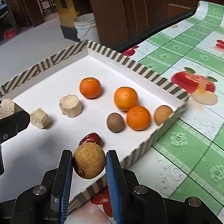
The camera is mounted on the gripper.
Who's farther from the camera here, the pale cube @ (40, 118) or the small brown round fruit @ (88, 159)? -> the pale cube
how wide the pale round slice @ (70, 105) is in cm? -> 3.0 cm
